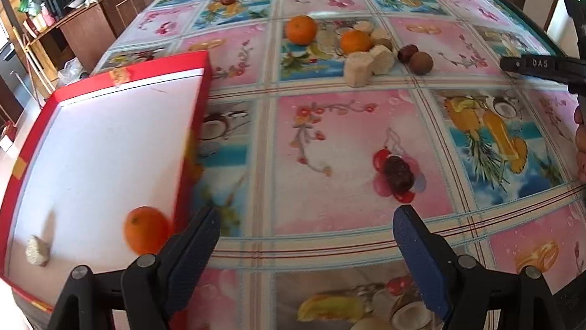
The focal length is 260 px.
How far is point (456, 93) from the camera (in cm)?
22.3
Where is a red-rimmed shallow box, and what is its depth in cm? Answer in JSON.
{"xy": [109, 143], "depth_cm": 20.2}
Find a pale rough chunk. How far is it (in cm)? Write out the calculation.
Location: (358, 64)
Edge pixels: (358, 52), (358, 87)
Apparent size = 87 - 52 = 35 px
True size ≈ 3.2 cm
Distance = focal length * true size / apparent size = 260 * 3.2 / 35 = 23.8 cm
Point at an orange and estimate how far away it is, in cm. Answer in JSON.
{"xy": [146, 227], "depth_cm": 12.7}
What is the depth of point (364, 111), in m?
0.215
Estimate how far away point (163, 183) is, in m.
0.175
